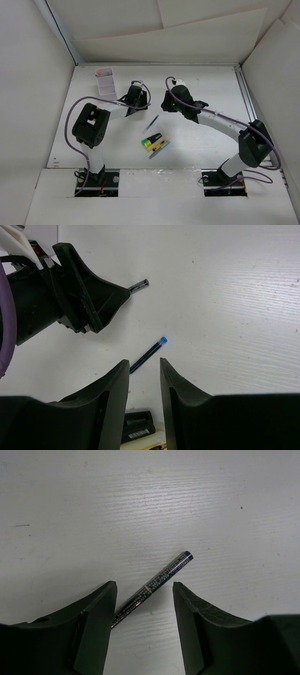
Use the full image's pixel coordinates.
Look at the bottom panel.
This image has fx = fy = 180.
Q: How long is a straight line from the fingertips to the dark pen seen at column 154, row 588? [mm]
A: 14 mm
